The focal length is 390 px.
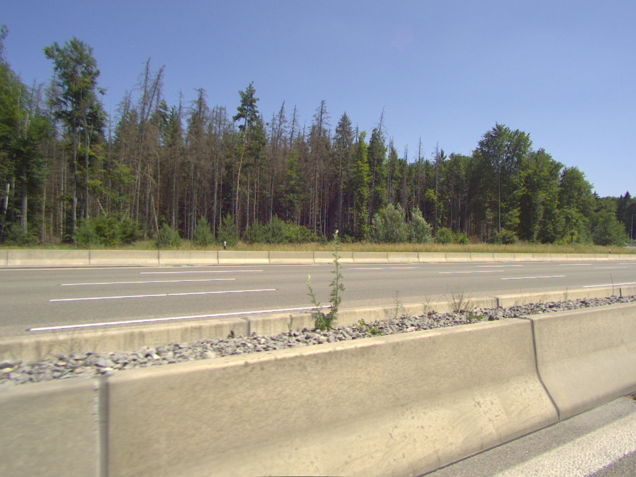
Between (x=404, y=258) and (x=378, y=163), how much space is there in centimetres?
4689

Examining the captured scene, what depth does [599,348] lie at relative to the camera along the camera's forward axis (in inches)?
171

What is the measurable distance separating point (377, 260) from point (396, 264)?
171 inches

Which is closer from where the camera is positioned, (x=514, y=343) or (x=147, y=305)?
(x=514, y=343)

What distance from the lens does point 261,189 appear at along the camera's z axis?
255 feet

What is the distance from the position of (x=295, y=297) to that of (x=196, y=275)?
22.6 ft

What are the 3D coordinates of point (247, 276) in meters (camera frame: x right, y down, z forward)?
(-2.86, 1.47, 15.64)

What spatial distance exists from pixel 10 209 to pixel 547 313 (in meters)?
62.0

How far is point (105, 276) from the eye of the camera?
14.4 meters

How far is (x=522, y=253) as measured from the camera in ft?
140

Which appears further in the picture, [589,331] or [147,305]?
[147,305]

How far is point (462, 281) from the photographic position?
15828mm

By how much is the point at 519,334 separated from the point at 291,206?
5963 centimetres

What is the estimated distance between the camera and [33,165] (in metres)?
42.4

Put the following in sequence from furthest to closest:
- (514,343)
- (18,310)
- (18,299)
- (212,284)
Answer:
(212,284)
(18,299)
(18,310)
(514,343)

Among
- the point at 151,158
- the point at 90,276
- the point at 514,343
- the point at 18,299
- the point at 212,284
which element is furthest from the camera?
the point at 151,158

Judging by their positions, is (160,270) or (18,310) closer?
(18,310)

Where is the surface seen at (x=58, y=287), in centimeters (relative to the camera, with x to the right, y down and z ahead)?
(-762, 137, 1122)

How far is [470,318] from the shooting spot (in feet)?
13.2

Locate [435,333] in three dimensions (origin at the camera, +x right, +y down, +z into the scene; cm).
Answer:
(88, 69, 298)

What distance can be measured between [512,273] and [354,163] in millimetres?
47193

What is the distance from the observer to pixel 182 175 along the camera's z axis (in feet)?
237

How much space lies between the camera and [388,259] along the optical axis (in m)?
31.6
